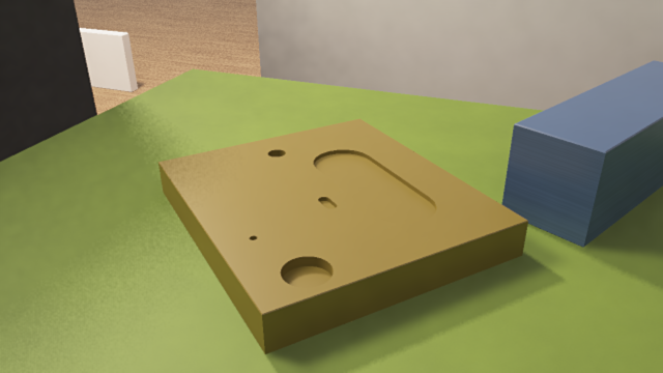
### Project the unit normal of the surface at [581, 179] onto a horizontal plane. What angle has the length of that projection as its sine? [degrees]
90

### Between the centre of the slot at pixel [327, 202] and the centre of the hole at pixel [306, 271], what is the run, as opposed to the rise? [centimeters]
8.0

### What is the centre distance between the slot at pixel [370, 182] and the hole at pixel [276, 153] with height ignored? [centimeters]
9.0

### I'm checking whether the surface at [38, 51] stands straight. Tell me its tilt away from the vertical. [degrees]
0

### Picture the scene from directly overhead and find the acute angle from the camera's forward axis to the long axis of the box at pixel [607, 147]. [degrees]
48

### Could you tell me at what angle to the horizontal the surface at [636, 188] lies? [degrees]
90

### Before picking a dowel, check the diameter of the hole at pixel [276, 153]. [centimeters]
1.5

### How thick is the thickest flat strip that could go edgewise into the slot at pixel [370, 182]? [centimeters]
4.8

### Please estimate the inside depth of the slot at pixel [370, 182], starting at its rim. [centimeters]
0.4

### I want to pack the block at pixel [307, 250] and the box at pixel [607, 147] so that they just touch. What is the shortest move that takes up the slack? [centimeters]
2.8

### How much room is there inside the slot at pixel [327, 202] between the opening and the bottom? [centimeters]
0.3

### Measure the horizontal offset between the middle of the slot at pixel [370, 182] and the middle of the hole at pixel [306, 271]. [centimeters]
11.8

